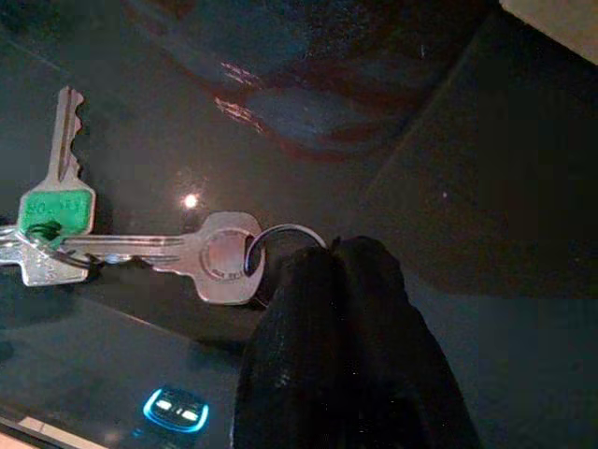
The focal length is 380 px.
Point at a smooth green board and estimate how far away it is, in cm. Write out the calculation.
Pixel: (67, 208)
Edge pixels: (21, 213), (91, 213)
Span in pixels = 91 - 21 = 70 px
Physical span ≈ 1.9 cm
Depth = focal length * physical span / span in pixels = 380 * 1.9 / 70 = 10.3 cm
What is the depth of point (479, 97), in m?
0.126
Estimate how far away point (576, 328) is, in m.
0.110
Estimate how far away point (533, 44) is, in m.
0.128
